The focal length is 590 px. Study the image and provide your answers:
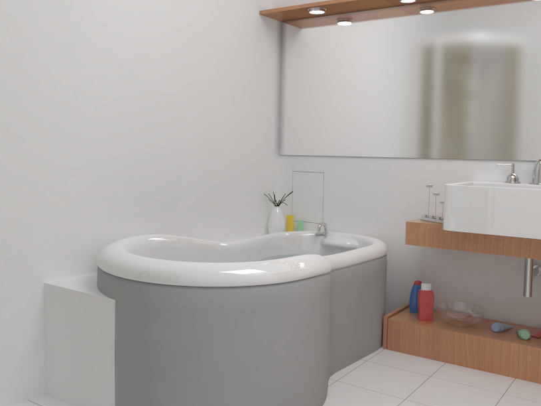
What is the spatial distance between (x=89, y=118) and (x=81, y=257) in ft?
2.08

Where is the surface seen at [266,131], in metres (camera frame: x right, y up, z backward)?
(-0.02, 0.47, -3.83)

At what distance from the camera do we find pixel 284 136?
3.94 m

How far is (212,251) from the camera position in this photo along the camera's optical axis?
3082 millimetres

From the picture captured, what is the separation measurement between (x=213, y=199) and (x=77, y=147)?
100cm

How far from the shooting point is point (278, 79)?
390 centimetres

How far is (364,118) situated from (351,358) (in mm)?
1444

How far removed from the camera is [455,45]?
3.28 metres

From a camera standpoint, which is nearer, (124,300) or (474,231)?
(124,300)

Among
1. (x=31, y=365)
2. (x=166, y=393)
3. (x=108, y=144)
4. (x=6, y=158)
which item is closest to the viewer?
(x=166, y=393)

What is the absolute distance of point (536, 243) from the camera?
280 cm

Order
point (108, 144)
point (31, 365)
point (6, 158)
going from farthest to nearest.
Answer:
1. point (108, 144)
2. point (31, 365)
3. point (6, 158)

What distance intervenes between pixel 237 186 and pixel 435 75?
1.32 meters

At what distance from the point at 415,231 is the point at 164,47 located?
162 cm

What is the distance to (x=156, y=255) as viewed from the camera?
284 centimetres

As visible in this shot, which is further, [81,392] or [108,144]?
[108,144]

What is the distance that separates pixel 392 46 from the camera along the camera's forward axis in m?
3.48

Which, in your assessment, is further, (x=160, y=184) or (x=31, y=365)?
(x=160, y=184)

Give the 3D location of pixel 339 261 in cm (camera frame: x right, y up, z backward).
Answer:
(33, -28, -286)

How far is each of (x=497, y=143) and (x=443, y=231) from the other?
60cm

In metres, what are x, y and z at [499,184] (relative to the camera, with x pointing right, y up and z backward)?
(1.18, 0.10, -3.08)

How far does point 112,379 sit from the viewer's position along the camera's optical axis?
229cm

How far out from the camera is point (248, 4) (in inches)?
141
